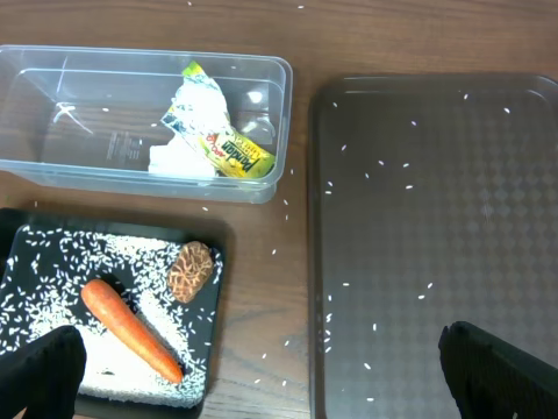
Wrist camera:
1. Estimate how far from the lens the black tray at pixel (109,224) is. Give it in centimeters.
Approx. 41.8 cm
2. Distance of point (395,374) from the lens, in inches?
Approx. 14.8 in
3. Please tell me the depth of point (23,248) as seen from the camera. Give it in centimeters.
Approx. 41.6 cm
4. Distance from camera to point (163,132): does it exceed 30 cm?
Yes
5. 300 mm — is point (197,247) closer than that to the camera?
No
